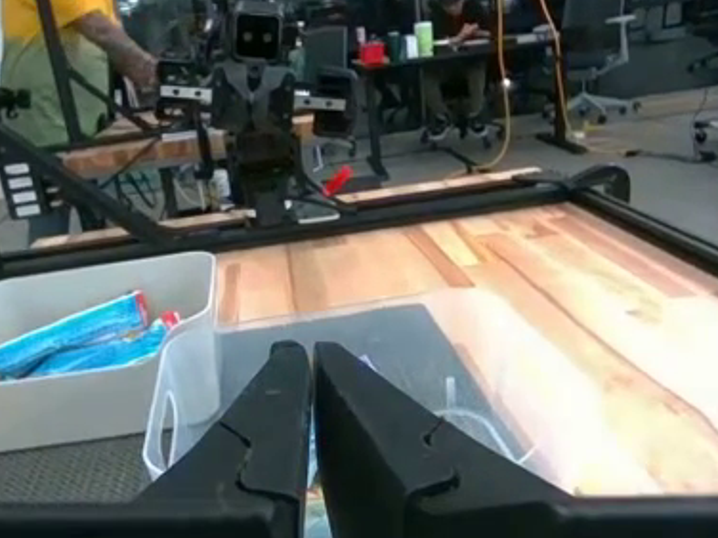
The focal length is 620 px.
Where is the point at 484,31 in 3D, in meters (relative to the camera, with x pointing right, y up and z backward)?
(0.840, 1.645, -4.482)

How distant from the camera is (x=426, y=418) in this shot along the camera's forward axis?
0.079 m

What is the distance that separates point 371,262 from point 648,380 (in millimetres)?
305

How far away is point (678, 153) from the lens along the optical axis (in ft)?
13.894

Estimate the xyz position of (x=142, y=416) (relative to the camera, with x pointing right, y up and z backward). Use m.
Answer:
(-0.143, -0.098, -0.394)

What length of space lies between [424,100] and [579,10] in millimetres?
1268

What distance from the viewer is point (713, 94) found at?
5.012m

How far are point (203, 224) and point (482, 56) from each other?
4.014m

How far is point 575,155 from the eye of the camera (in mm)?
4453

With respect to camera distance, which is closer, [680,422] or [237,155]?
[680,422]

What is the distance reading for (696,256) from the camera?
0.603 metres

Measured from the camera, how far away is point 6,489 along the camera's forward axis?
1.171ft

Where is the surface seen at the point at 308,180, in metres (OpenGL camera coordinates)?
(-0.068, 0.114, -0.803)

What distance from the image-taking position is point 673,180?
378.2cm

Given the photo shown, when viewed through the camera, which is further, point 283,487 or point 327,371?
point 327,371

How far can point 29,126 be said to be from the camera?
5.802ft

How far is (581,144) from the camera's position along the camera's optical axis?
469.7cm

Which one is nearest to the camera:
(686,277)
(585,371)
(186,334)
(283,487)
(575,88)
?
(283,487)

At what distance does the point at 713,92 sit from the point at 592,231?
16.681 feet

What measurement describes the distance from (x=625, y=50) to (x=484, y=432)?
521.8 cm

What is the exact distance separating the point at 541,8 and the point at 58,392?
489.6 centimetres

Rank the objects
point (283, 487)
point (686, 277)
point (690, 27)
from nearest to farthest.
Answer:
point (283, 487) < point (686, 277) < point (690, 27)

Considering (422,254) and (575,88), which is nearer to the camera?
(422,254)
